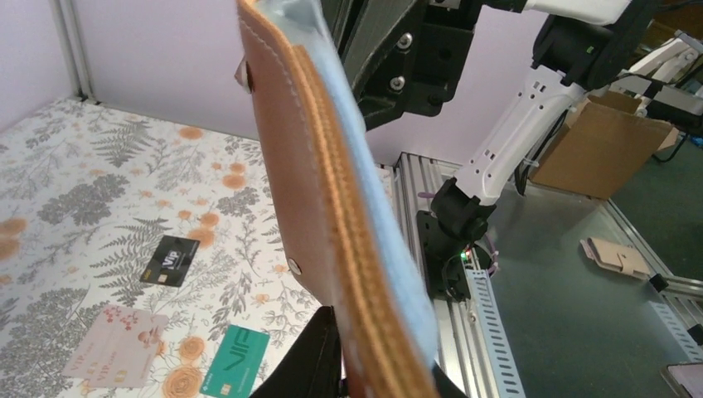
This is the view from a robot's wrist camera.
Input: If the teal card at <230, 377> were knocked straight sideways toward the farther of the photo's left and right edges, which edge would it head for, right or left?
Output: right
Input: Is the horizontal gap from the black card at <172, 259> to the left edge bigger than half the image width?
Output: no
